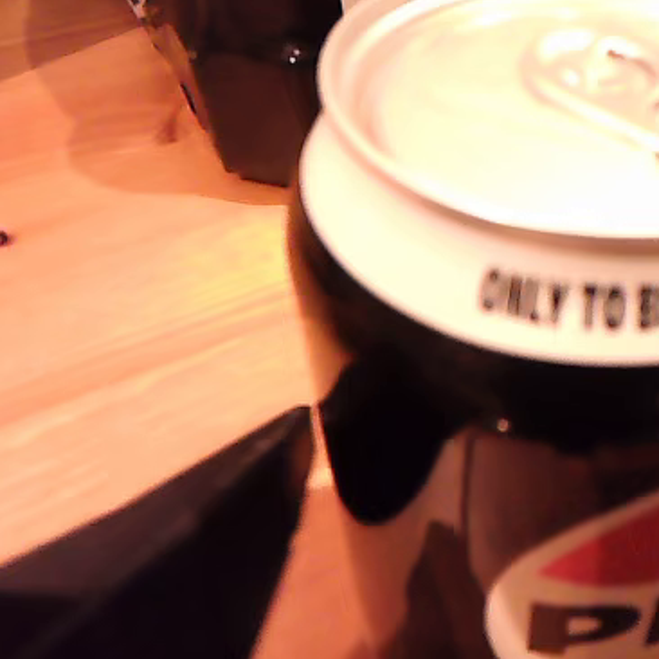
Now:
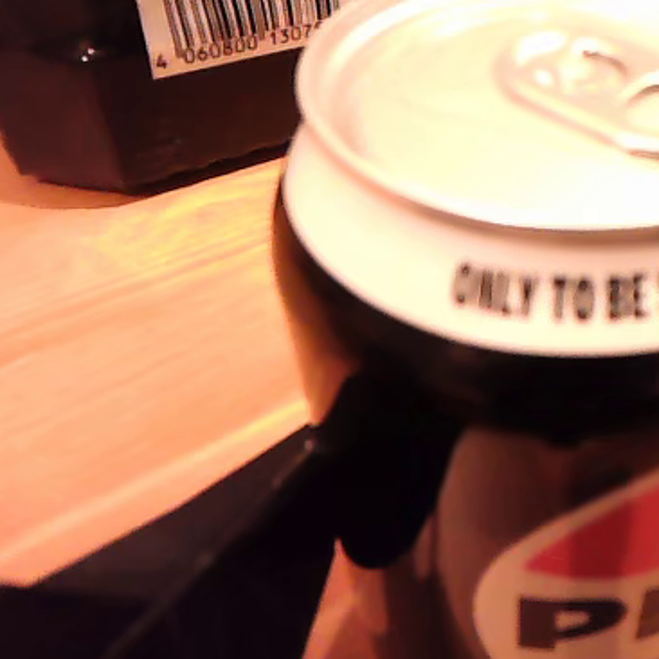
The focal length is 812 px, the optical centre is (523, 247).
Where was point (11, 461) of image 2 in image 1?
[220, 437]
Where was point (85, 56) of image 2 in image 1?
[292, 58]
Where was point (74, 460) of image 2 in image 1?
hidden
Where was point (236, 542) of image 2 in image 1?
on the gripper
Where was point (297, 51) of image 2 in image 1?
hidden
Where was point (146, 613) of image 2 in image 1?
on the gripper
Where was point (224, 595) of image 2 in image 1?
on the gripper
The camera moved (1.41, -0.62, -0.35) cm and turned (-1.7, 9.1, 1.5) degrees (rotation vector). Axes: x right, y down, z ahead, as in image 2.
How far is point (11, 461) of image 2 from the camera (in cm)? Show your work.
Match in image 1: (220, 437)
Lens distortion: small
Without the rotation = (220, 437) rotated by (1.7, -9.1, -1.5) degrees = (71, 435)
Disparity in x = 71 - 11 = 60 px
Pixels from centre = 71 - 523 = -452 px
Depth = (focal length × move right - pixels from centre × move ahead) / disparity = (812 × 1.41 - (-452) × (-0.35)) / 60 = (1144.92 - 158.2) / 60 = 986.72 / 60 = 16.4 cm
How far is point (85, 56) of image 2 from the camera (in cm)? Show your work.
Match in image 1: (292, 58)
Lens distortion: small
Without the rotation = (292, 58) rotated by (1.7, -9.1, -1.5) degrees = (137, 28)
Disparity in x = 137 - 85 = 52 px
Pixels from centre = 137 - 523 = -386 px
Depth = (focal length × move right - pixels from centre × move ahead) / disparity = (812 × 1.41 - (-386) × (-0.35)) / 52 = (1144.92 - 135.1) / 52 = 1009.82 / 52 = 19.4 cm
